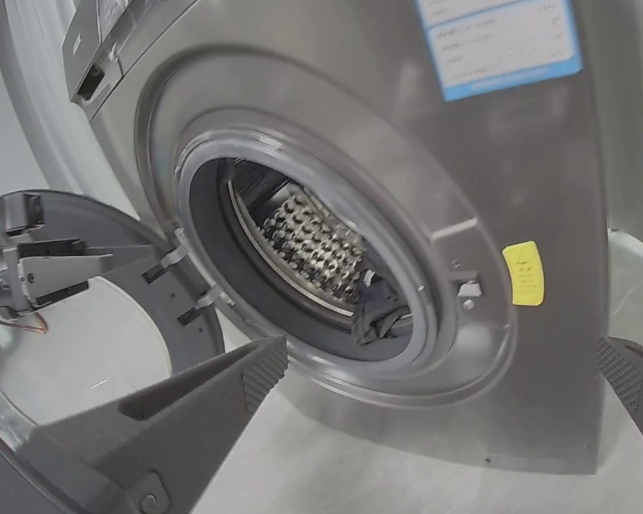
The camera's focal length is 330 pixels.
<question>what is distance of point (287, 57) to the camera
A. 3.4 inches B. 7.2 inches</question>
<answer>B.</answer>
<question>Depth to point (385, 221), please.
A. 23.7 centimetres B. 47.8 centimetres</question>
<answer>A.</answer>
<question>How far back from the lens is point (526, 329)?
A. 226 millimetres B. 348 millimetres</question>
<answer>A.</answer>
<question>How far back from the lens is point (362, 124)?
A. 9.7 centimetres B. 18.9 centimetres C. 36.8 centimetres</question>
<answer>B.</answer>
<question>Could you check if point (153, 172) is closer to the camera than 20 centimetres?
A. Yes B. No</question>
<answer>B.</answer>
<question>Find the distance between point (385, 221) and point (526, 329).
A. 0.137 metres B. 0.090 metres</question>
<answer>A.</answer>
